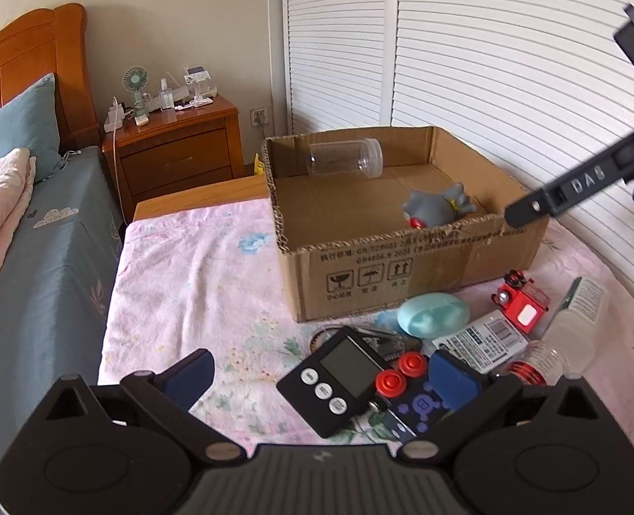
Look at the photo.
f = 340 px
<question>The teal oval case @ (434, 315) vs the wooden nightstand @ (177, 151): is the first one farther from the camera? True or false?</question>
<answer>False.</answer>
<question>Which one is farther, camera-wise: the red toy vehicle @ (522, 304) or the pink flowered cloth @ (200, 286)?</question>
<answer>The pink flowered cloth.</answer>
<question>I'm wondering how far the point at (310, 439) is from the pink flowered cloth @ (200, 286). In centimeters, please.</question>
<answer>18.1 cm.</answer>
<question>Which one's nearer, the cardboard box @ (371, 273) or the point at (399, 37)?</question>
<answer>The cardboard box @ (371, 273).</answer>
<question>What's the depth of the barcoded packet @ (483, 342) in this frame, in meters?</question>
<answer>0.238 m.</answer>
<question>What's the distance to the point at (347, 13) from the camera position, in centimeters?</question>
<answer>82.9 cm.</answer>
